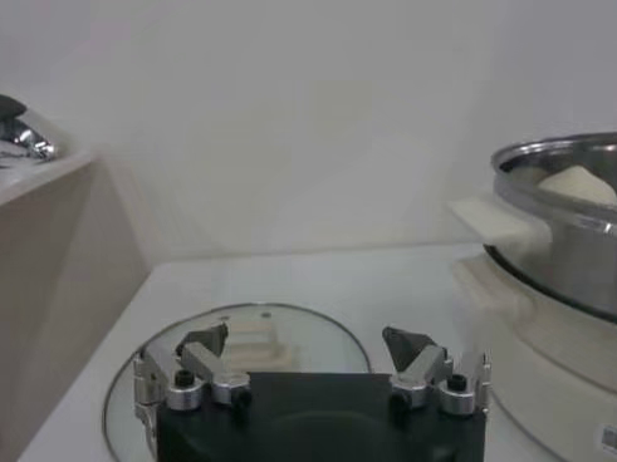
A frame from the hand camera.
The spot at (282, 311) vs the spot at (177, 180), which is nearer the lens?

the spot at (282, 311)

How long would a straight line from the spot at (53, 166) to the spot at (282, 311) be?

approx. 38.1 cm

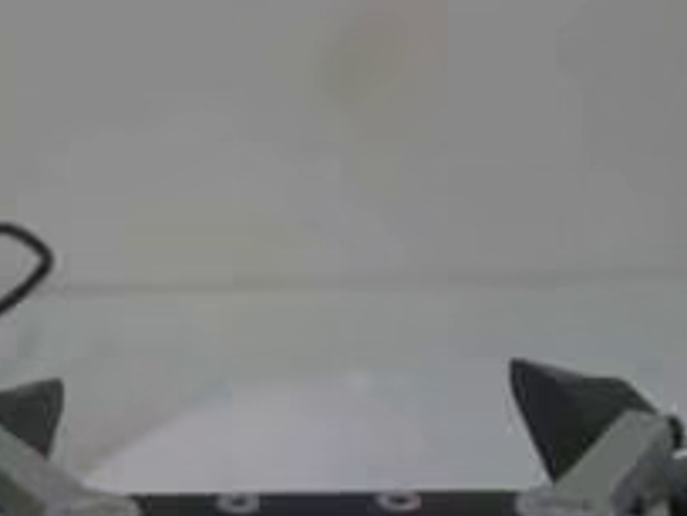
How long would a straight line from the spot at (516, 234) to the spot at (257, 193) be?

approx. 16.2 cm

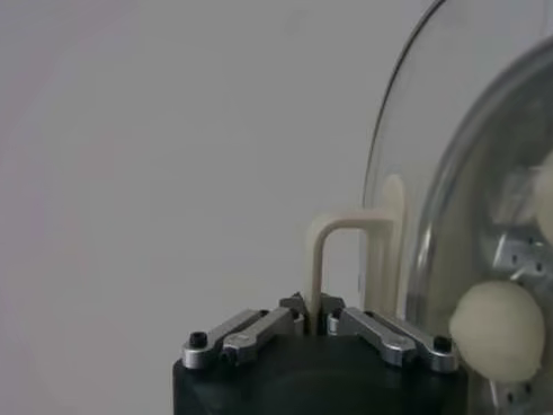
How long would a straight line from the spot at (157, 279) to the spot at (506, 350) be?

approx. 44.0 cm

